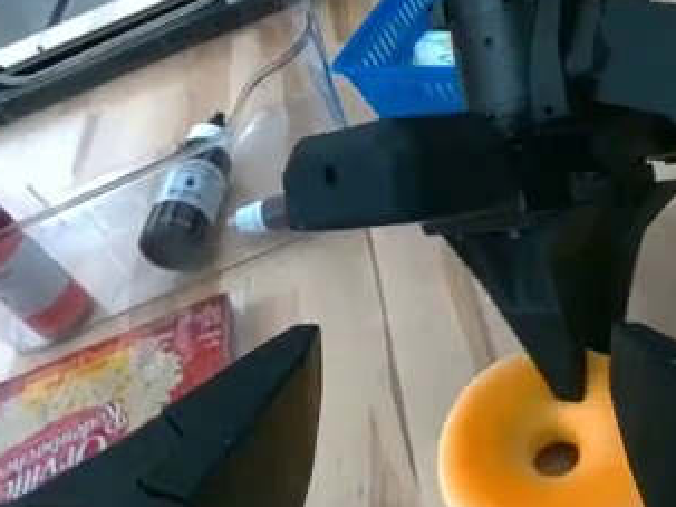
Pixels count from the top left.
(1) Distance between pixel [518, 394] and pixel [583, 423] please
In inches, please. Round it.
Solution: 1 inch.
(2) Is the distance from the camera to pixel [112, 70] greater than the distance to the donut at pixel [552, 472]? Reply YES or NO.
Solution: YES.
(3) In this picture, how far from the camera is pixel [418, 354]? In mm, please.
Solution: 320 millimeters.
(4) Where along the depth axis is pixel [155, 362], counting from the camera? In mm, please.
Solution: 354 millimeters.
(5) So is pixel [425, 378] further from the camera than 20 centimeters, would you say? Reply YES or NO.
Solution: YES.
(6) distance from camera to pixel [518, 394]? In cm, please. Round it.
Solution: 25 centimeters.
